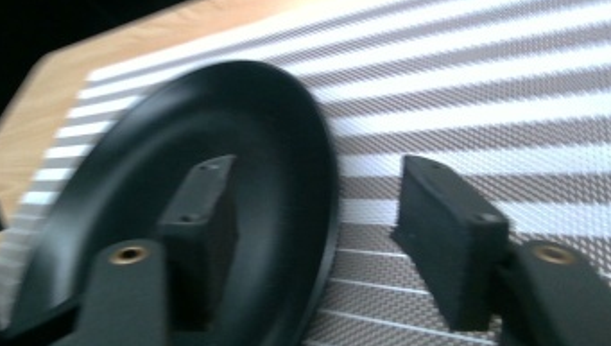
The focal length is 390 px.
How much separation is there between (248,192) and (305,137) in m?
0.04

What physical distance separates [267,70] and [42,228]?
0.579ft

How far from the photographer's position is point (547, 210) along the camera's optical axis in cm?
13.8

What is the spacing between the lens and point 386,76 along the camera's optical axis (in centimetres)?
20.1

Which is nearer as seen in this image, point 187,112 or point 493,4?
point 493,4

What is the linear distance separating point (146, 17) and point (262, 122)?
1264mm

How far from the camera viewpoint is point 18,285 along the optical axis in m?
0.22

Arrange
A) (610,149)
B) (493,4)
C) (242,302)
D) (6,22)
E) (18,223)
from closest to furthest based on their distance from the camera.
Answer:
1. (610,149)
2. (242,302)
3. (493,4)
4. (18,223)
5. (6,22)

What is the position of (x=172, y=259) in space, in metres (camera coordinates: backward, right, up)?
(-0.067, -0.023, -0.015)

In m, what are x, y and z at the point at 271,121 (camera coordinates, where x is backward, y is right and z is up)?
(-0.203, -0.018, 0.027)

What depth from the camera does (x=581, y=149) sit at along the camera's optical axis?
142mm

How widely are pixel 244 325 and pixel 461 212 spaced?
4.59 inches

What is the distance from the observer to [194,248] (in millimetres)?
67

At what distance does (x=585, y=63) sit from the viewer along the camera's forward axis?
0.16 m

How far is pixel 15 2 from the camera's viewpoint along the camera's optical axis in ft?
3.23

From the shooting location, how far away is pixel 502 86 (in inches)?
6.60

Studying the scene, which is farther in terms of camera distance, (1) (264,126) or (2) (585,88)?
(1) (264,126)

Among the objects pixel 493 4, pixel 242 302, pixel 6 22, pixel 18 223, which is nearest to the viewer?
pixel 242 302

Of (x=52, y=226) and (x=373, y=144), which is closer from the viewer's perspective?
(x=373, y=144)

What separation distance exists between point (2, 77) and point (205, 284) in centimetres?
124.1

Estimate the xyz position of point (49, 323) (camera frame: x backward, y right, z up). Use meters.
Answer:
(-0.060, -0.041, -0.024)

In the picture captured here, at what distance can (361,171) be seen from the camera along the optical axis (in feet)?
0.59

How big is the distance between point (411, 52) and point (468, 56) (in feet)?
0.09
